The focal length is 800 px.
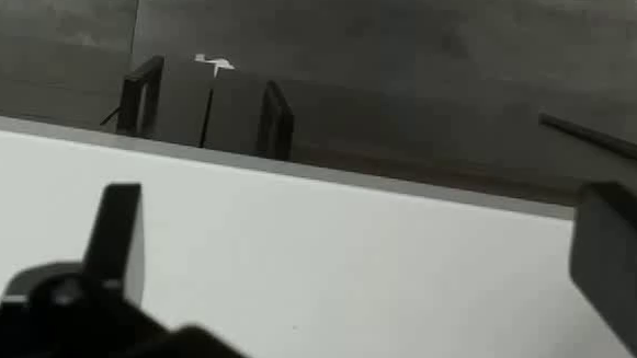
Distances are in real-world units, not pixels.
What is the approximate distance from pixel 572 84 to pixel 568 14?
11.5 cm

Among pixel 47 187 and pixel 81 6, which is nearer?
pixel 47 187

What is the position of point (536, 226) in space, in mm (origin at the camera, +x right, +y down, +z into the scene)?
(111, 23, 440)

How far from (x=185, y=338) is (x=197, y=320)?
344 millimetres

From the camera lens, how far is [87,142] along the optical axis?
41.0 centimetres

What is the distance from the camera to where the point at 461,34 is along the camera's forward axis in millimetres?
1326

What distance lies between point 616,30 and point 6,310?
4.518 ft

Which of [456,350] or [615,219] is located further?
[456,350]

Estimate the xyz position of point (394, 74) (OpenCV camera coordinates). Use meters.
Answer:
(0.120, -0.171, 1.328)

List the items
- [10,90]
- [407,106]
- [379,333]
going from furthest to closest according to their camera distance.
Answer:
[407,106], [10,90], [379,333]

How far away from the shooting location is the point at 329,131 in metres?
1.34

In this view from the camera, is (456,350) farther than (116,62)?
No

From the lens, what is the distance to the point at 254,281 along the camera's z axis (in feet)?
1.42

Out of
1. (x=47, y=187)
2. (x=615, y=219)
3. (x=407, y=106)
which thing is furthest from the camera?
(x=407, y=106)

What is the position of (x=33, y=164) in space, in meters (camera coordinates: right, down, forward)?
(-0.149, -0.007, 0.406)

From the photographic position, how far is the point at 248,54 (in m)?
1.29

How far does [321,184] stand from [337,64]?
2.981 ft

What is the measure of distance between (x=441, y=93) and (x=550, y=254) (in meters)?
0.92

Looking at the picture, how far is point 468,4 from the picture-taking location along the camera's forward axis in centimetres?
131.6

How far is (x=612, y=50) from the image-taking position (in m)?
1.37

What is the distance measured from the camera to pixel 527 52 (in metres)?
1.35

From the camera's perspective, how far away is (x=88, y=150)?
1.335 feet

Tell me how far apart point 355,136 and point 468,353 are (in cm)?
90.6
